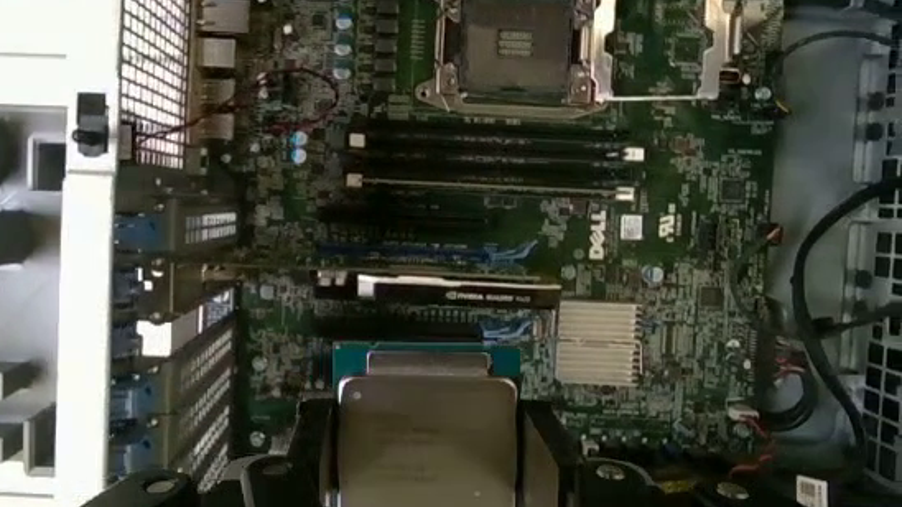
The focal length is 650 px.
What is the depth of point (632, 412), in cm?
35.5
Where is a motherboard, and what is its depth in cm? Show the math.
Pixel: (497, 127)
Edge pixels: (210, 159), (771, 175)
Apparent span = sqrt((771 - 210)^2 + (175 - 159)^2) = 561 px
Real span: about 30.2 cm
Depth = focal length * real span / apparent span = 650 * 30.2 / 561 = 35.0 cm
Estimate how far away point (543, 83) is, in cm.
34.6
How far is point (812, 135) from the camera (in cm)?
36.3
